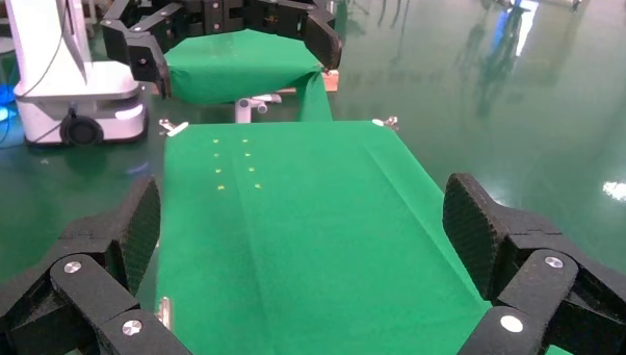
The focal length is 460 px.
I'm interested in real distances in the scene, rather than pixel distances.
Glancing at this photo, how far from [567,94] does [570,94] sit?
1.9 cm

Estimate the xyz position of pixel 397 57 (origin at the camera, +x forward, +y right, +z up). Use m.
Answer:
(3.160, 0.576, 0.827)

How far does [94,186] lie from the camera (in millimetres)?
1694

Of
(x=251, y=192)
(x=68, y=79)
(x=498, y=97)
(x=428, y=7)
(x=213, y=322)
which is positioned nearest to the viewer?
(x=213, y=322)

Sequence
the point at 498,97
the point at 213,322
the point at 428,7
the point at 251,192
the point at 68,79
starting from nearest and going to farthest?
1. the point at 213,322
2. the point at 251,192
3. the point at 68,79
4. the point at 498,97
5. the point at 428,7

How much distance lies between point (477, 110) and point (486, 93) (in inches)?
9.98

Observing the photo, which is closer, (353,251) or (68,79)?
(353,251)

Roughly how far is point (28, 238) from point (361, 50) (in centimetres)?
249.4

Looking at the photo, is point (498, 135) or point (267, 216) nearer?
point (267, 216)

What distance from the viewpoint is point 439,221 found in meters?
0.87

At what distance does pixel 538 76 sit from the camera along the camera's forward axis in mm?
2988

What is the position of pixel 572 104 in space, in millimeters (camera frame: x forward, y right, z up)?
(2676, 1462, 415)

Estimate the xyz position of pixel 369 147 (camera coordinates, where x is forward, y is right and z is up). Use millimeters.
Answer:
(1072, 129, 71)

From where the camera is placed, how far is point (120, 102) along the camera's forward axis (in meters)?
1.91

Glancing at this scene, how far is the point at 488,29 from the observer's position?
370.5cm

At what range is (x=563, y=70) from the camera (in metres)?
3.08

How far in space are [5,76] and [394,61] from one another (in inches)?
93.51

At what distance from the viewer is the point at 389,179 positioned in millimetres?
970

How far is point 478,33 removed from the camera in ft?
11.93

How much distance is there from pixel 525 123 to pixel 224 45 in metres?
1.69

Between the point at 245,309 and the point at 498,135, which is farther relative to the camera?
the point at 498,135

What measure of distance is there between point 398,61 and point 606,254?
71.47 inches

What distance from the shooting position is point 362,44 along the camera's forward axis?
3370mm
